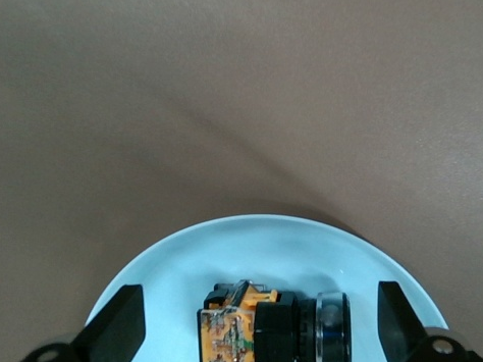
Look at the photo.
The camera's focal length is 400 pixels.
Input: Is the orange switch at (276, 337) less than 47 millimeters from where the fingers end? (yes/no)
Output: yes
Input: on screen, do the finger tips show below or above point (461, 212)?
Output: The finger tips appear below point (461, 212) in the photo.
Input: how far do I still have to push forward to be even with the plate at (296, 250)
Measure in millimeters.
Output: 28 millimeters forward.
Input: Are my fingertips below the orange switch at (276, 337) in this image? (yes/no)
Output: No.
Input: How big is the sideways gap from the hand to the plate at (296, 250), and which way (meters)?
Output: Best guess: 0.014 meters to the right.
